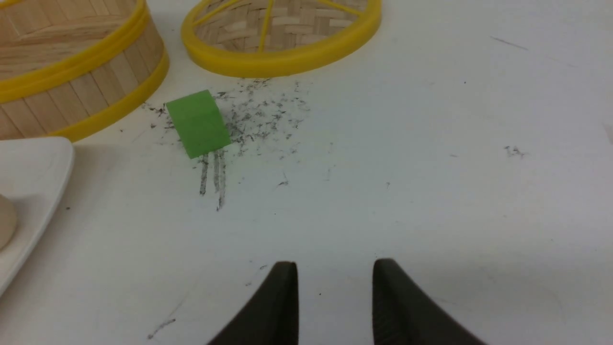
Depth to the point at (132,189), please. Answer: About 32.4 cm.
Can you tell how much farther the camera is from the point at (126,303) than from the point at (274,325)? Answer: About 16.8 cm.
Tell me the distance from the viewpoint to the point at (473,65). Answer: About 38.2 cm.
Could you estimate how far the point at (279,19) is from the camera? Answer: About 43.1 cm.
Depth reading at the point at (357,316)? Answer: About 22.7 cm.
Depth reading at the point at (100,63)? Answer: About 36.1 cm.
